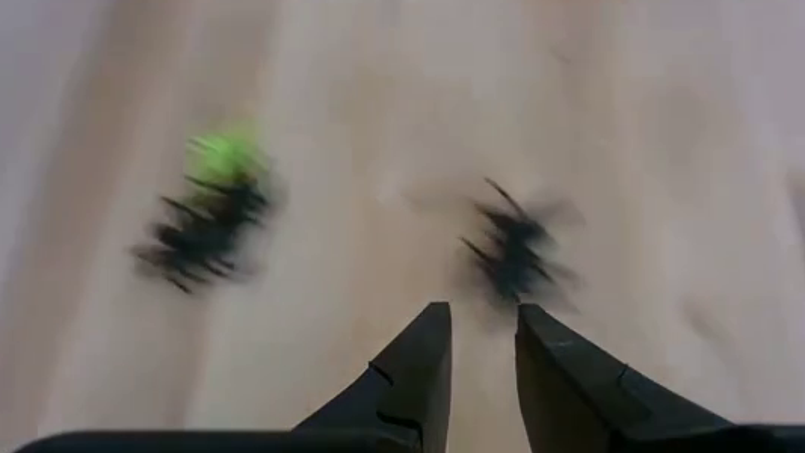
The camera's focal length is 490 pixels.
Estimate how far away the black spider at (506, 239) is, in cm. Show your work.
True span ≈ 3.1 cm
Edges: (487, 206), (536, 291)
Span in the image = sqrt((536 - 487)^2 + (291 - 206)^2) = 98 px
Distance from the camera = focal length * true span / span in the image = 490 * 3.1 / 98 = 15.5 cm
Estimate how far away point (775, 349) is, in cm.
13.5
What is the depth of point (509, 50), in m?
0.18
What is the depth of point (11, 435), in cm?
13.8
